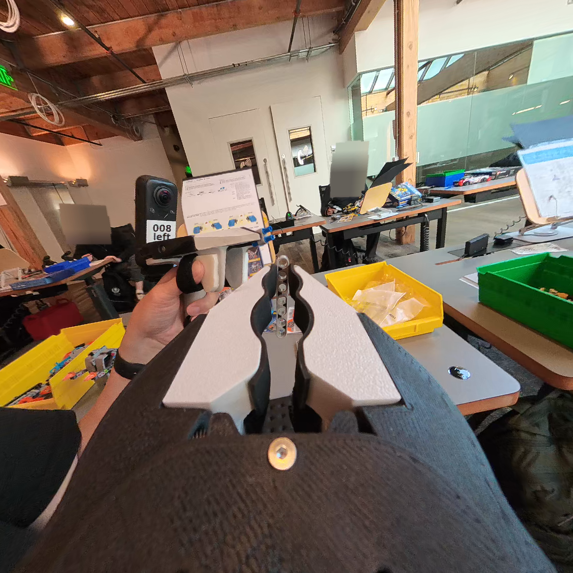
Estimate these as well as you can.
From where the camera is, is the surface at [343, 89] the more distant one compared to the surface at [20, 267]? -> yes
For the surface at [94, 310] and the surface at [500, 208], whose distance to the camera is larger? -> The more distant is the surface at [500, 208].
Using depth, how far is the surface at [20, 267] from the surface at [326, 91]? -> My estimate is 4.96 m.
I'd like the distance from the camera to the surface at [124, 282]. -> The surface at [124, 282] sits about 2.80 m away.
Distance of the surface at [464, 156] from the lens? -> It's 4.34 m away.
